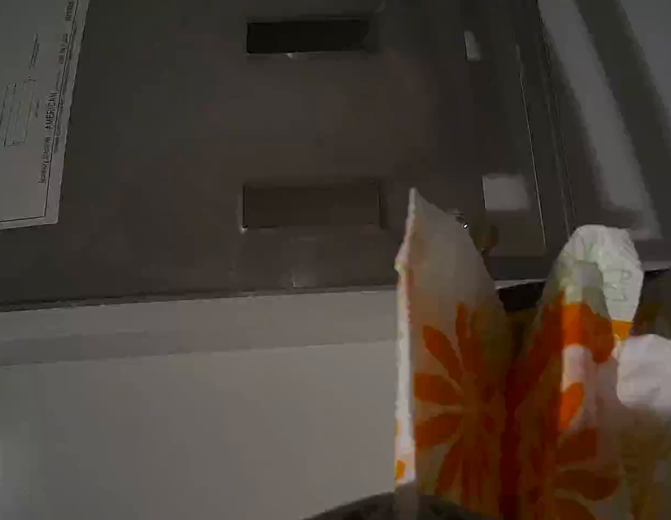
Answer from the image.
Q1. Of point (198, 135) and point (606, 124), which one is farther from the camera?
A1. My answer is point (606, 124).

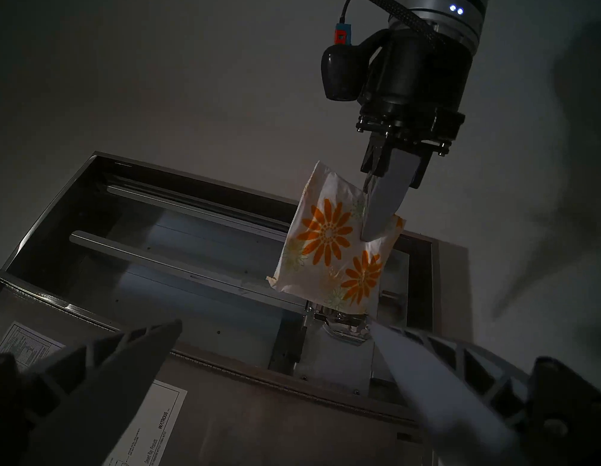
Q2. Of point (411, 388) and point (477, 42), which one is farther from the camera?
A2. My answer is point (477, 42).

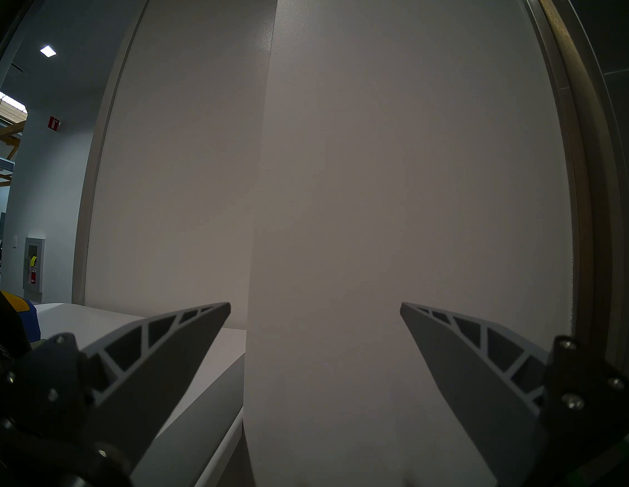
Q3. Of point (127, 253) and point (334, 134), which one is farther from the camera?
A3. My answer is point (127, 253).

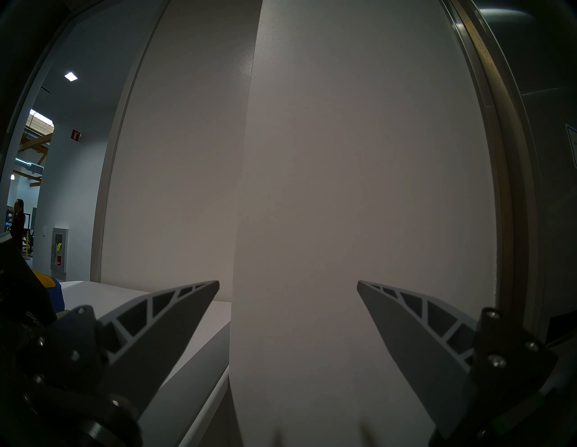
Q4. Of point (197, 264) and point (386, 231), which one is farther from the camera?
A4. My answer is point (197, 264).

